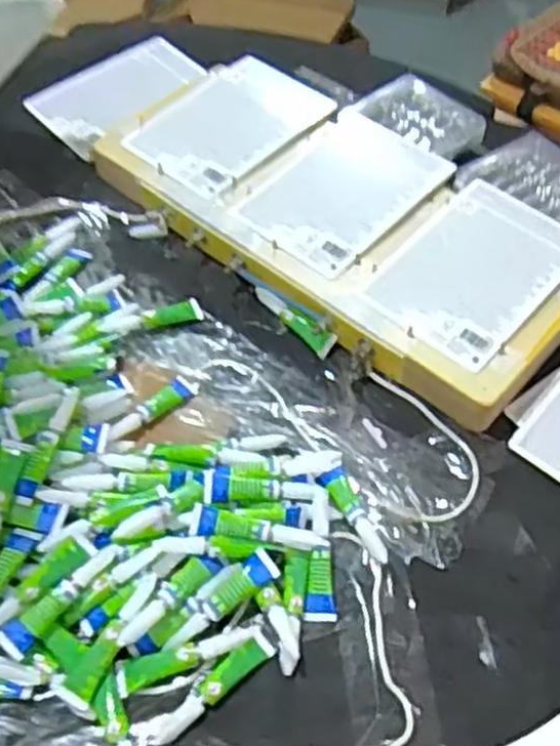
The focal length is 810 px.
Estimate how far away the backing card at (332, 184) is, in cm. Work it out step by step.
Edges: (235, 215), (456, 168)
Physical size ≈ 19.3 cm
Apparent size = √((456 - 235)² + (215 - 168)²) = 226 px
Distance from the camera = focal length · physical size / apparent size = 810 · 19.3 / 226 = 69.2 cm
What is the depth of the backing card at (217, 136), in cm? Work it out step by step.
Edges: (123, 145), (336, 105)
Physical size ≈ 19.9 cm
Apparent size = √((336 - 123)² + (145 - 105)²) = 217 px
Distance from the camera = focal length · physical size / apparent size = 810 · 19.9 / 217 = 74.3 cm
